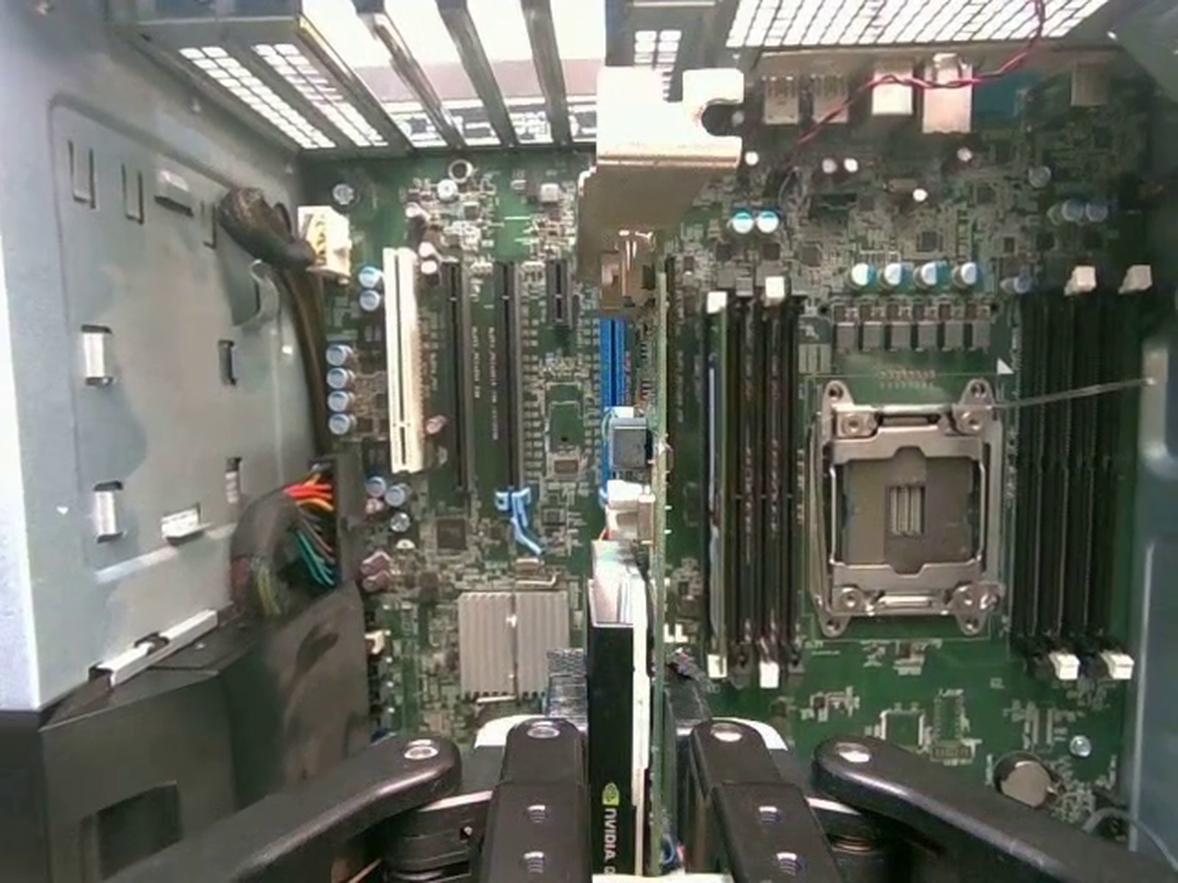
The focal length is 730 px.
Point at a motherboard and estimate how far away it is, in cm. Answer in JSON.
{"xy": [877, 394], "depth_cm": 28.3}
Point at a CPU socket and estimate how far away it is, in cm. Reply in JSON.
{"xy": [906, 482], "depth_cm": 28.4}
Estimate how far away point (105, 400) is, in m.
0.176
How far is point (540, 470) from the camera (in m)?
0.292
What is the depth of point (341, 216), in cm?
28.5
